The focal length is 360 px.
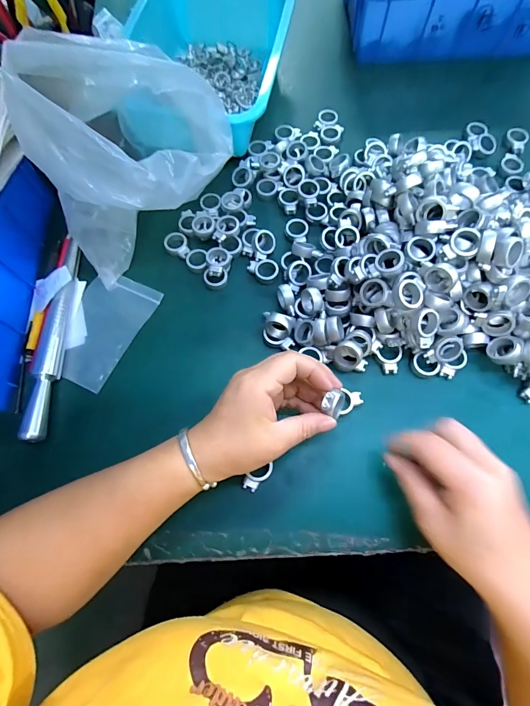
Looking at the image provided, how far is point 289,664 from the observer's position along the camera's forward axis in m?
0.218

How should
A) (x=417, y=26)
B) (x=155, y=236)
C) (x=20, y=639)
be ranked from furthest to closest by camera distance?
(x=417, y=26)
(x=155, y=236)
(x=20, y=639)

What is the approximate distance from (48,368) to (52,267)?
12.5 centimetres

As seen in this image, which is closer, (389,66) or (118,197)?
(118,197)

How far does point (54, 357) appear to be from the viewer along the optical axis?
354mm

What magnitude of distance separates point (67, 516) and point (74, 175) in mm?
263

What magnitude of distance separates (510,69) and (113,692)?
77.5 centimetres

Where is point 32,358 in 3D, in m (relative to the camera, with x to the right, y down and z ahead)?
(-0.235, 0.006, 0.360)

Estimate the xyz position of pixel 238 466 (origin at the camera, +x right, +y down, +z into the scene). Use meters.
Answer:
(-0.019, 0.082, 0.256)

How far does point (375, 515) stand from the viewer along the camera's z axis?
12.00 inches

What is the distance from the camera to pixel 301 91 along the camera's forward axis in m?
0.508

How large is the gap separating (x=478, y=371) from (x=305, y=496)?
20.7 centimetres

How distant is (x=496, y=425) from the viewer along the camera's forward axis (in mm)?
333

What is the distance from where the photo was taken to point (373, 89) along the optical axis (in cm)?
50.3

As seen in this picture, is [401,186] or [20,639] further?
[401,186]

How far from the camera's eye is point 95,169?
284mm

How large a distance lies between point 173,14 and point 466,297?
53.8 cm

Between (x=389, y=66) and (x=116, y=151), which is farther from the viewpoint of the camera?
(x=389, y=66)

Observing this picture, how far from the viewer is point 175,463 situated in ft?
0.851

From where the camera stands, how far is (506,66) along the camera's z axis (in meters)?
0.505

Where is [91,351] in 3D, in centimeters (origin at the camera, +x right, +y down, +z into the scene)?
(-17.9, -0.1, 36.8)

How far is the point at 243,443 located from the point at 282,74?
0.534 meters

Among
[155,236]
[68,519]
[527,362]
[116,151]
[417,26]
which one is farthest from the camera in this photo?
[417,26]
